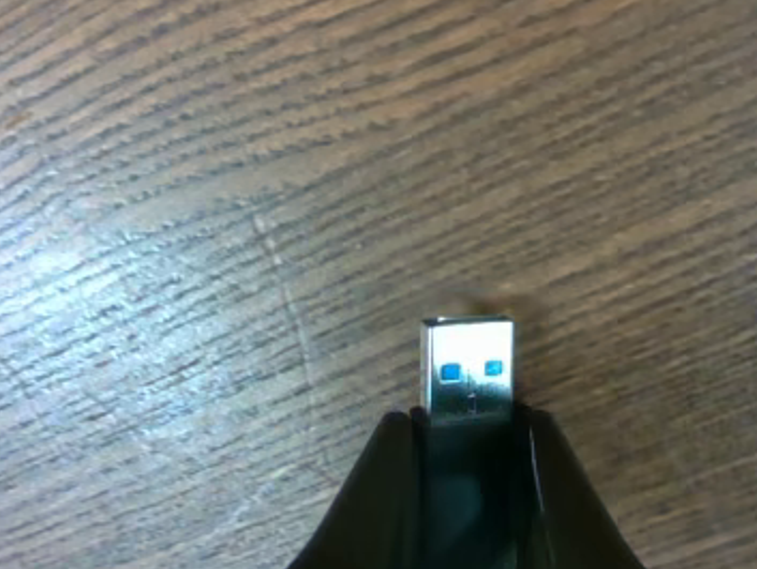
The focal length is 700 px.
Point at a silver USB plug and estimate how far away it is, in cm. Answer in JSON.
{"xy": [468, 342], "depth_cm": 9.3}
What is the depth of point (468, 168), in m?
0.099
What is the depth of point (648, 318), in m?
0.096
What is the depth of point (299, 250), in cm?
10.3
